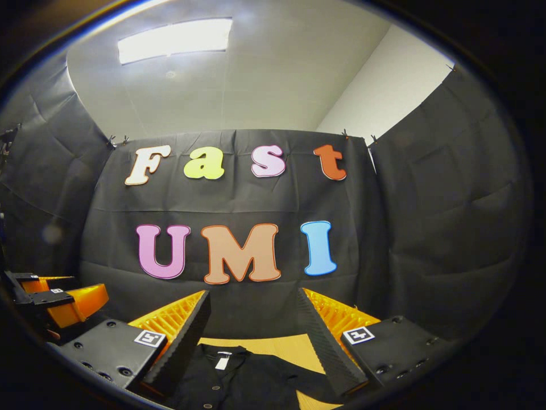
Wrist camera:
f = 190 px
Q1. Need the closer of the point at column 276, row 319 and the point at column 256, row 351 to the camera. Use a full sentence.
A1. Between the point at column 276, row 319 and the point at column 256, row 351, the one more in the foreground is the point at column 256, row 351.

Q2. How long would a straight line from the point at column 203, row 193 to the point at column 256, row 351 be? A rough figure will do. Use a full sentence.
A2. The point at column 203, row 193 and the point at column 256, row 351 are 36 inches apart.

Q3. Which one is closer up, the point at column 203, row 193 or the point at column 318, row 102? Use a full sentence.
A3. Checking the point at column 203, row 193 against the point at column 318, row 102, the one with less depth is the point at column 203, row 193.

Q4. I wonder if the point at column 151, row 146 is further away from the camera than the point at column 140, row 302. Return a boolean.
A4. True

